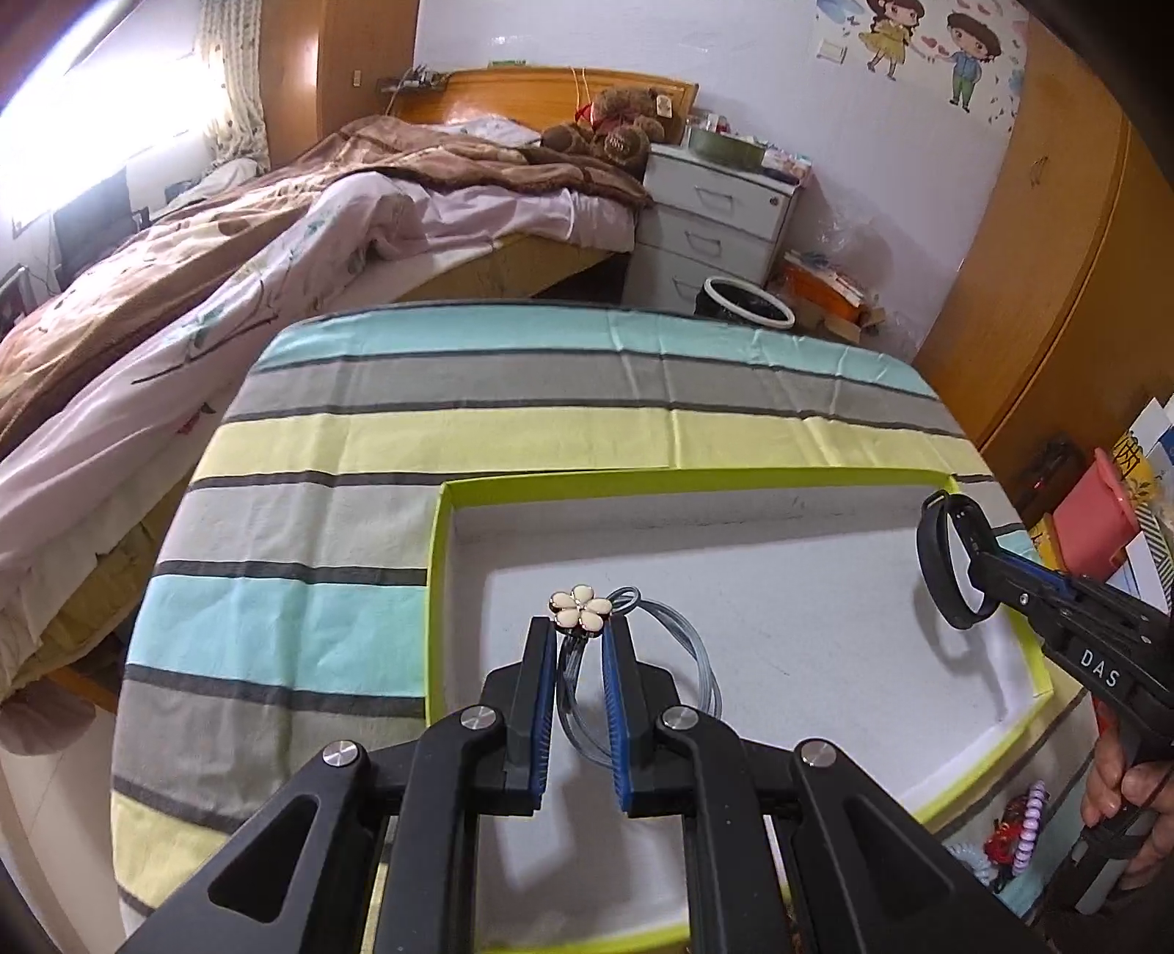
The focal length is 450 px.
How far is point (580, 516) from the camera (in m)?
0.177
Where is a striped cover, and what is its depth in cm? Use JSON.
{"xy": [279, 634], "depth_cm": 13.7}
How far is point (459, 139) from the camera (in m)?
1.099
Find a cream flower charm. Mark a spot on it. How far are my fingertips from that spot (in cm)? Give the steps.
Where the fingertips would meet: at (581, 631), depth ≈ 13.1 cm
Cream flower charm: at (585, 610), depth ≈ 12.3 cm
Ahead = object depth − fingertip depth = 12.3 − 13.1 = -0.8 cm
Right of the fingertips ≈ 0.1 cm
Down from the fingertips ≈ -0.8 cm
Distance = √(ahead² + right² + down²) = √((-0.8)² + 0.1² + (-0.8)²) = 1.1 cm
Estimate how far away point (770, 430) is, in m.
0.252
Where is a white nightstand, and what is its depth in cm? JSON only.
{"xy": [715, 220], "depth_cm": 96.7}
